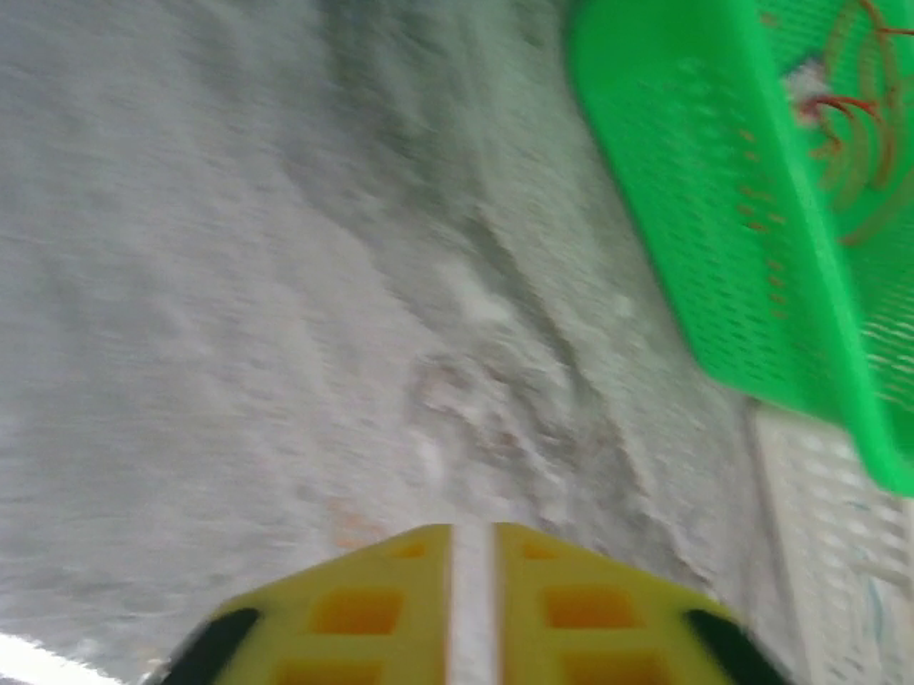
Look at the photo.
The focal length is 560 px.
> How far are the gripper fingertips from the white basket at (846,531)?
[A] 40 cm
[B] 14 cm
[C] 28 cm
[D] 20 cm
[C] 28 cm
> Sideways adjustment for the green basket at (797,317)?
[A] 11 cm to the right
[B] 11 cm to the left
[A] 11 cm to the right
> how far in front of the tool tip is the green basket at (797,317), along the approach
[A] 7 cm
[B] 11 cm
[C] 17 cm
[B] 11 cm
